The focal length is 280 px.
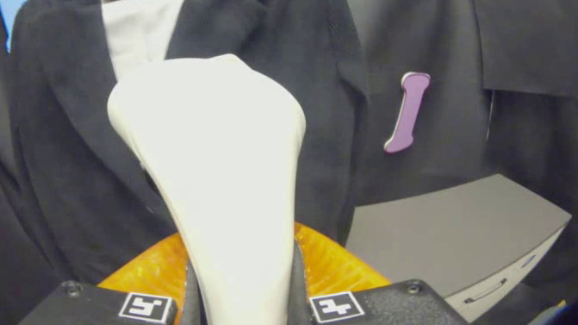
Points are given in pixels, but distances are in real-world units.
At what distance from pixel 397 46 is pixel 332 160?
2.031 ft

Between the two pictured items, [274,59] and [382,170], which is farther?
[382,170]

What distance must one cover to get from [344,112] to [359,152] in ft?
0.200

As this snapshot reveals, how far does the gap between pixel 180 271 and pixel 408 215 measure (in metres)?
0.591

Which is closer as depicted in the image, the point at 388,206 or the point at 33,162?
the point at 33,162

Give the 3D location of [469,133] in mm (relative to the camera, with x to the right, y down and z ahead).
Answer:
(662, -90, 873)

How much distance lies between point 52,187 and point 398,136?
2.840ft

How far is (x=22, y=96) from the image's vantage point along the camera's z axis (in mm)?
193

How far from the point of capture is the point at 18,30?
164 mm

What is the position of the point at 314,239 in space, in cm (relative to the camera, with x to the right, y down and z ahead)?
(1.3, 4.1, 12.7)

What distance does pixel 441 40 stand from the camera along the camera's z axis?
0.741 meters

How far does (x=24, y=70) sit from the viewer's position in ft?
0.596

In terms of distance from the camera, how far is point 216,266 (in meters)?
0.098

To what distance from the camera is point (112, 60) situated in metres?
0.205

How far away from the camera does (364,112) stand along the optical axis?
0.298 m

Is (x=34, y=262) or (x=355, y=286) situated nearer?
(x=355, y=286)

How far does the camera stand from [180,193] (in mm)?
103

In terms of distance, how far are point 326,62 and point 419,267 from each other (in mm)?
428

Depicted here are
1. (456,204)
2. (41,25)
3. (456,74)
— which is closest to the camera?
(41,25)

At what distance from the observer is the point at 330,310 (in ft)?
0.235

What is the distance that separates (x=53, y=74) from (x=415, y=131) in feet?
3.014

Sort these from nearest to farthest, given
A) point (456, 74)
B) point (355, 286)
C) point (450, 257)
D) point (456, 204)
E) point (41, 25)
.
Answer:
1. point (355, 286)
2. point (41, 25)
3. point (450, 257)
4. point (456, 204)
5. point (456, 74)

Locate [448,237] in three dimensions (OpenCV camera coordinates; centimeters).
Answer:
(33.3, 18.9, 50.3)
